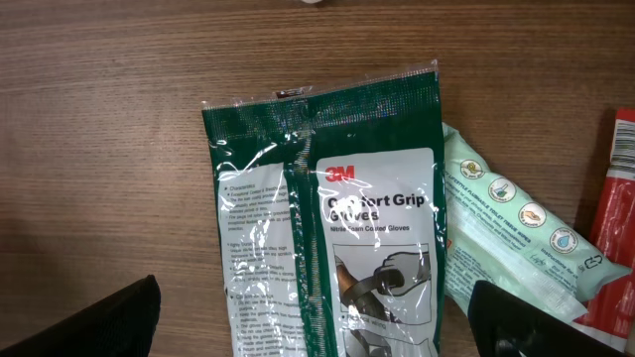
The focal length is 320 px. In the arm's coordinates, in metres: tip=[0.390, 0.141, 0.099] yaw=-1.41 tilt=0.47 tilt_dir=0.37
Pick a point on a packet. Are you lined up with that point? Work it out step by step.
Packet: pixel (327, 155)
Spot straight below the gripper: (329, 246)
Gap right in the picture ≈ -0.001 m
Gap up in the picture ≈ 0.050 m
Picture right, in the arm's axes = (cos(yaw), sin(yaw)) = (cos(-1.41), sin(-1.41)) = (0.160, -0.987)
Picture up, in the arm's axes = (-sin(yaw), cos(yaw)) = (0.987, 0.160)
Move = gap right · picture right + gap up · picture up = -0.001 · (0.160, -0.987) + 0.050 · (0.987, 0.160) = (0.049, 0.009) m
New position = tip + move = (0.390, 0.141) + (0.049, 0.009) = (0.439, 0.150) m
Length of the move = √(0.049² + 0.009²) = 0.050 m
Lined up (within 0.02 m)? 0.050 ≥ 0.02, so no
